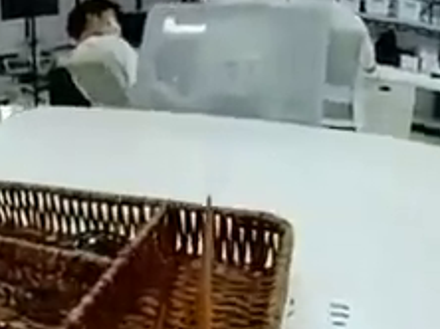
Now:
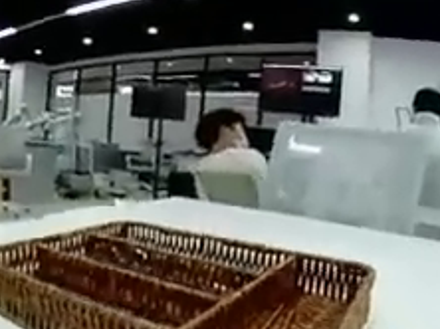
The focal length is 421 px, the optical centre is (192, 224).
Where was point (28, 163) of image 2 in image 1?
out of view
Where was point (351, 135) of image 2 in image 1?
[239, 12]
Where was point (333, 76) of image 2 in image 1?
out of view
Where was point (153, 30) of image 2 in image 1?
out of view
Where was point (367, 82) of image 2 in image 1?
out of view
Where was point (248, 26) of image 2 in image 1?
out of view
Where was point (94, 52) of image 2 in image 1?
out of view
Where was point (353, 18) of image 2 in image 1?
out of view
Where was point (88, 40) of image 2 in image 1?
out of view
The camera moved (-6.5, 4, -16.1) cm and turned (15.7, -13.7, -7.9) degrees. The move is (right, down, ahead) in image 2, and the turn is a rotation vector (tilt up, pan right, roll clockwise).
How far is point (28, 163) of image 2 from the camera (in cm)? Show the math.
Same point in image 1: out of view, so can't triangulate
Depth by eye ≈ 430.5 cm
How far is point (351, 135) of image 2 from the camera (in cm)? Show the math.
Same point in image 1: (239, 12)
Lens distortion: too large to triangulate
Depth by eye ≈ 108.3 cm
